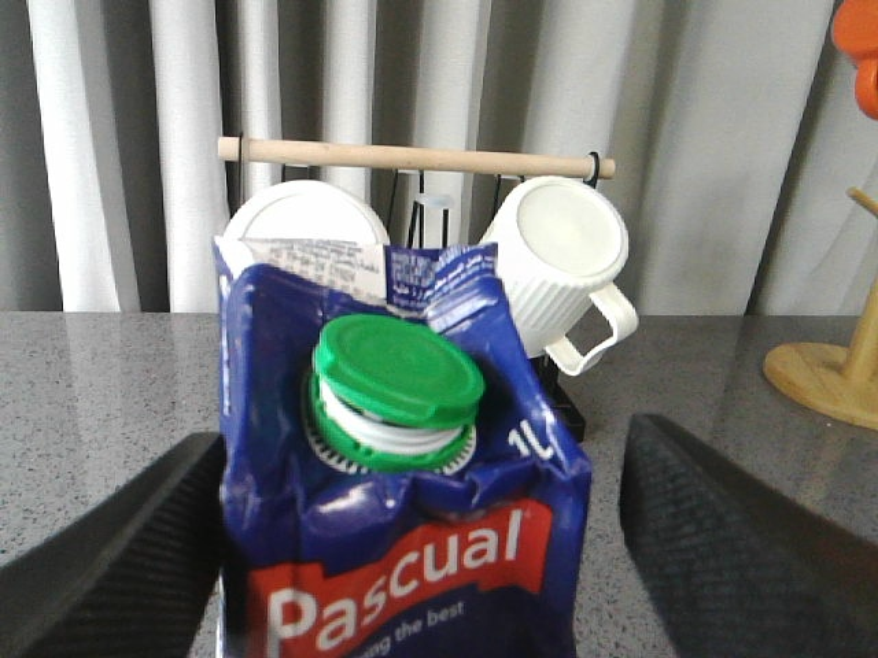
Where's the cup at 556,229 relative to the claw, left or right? right
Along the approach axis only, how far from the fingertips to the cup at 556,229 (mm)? ~270 mm
